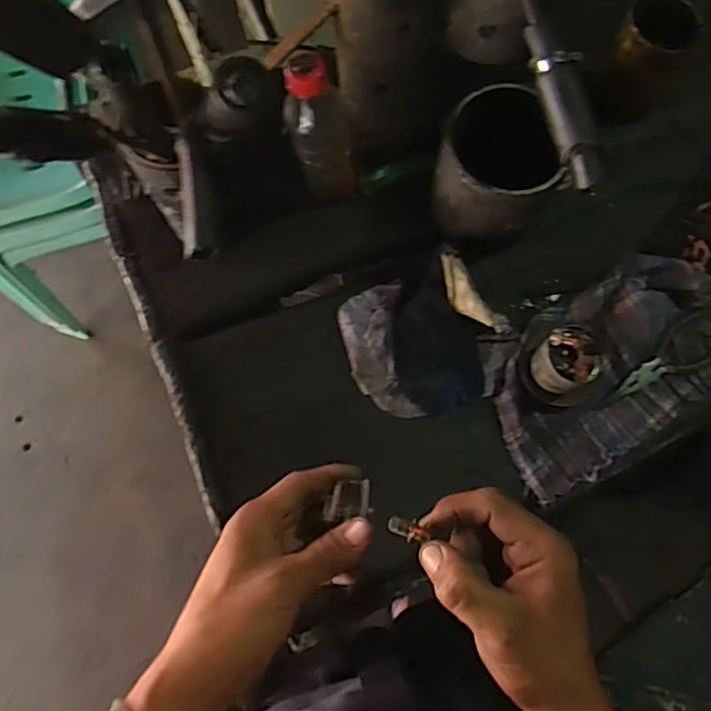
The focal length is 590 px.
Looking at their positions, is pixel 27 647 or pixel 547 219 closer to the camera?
pixel 547 219

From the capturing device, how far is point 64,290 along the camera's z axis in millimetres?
1517

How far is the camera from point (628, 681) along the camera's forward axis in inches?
31.79

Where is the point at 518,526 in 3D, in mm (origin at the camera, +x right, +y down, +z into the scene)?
(96, 97, 349)

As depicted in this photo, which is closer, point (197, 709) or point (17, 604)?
point (197, 709)

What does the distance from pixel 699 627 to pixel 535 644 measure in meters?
0.636

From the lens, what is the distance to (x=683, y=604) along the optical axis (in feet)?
2.651

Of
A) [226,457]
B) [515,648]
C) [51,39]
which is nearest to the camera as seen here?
[51,39]

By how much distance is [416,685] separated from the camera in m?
0.481

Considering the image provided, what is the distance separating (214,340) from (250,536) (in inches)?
9.85

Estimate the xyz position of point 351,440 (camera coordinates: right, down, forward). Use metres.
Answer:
(0.000, 0.077, 0.574)

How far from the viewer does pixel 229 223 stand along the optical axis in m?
0.608

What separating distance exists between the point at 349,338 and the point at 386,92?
232 millimetres

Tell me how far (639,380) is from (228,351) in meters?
0.401

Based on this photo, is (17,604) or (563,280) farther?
(17,604)

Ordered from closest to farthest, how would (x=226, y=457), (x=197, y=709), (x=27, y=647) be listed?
(x=197, y=709)
(x=226, y=457)
(x=27, y=647)

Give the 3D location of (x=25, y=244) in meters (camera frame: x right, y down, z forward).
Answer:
(-0.587, -0.206, 1.116)

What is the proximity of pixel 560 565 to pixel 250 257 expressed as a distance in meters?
0.409

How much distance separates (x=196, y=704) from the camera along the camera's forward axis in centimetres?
35.4

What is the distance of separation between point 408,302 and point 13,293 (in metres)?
0.993

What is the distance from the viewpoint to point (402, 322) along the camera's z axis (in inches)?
22.59

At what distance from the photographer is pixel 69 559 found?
1412 mm

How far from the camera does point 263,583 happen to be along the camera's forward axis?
0.368 m
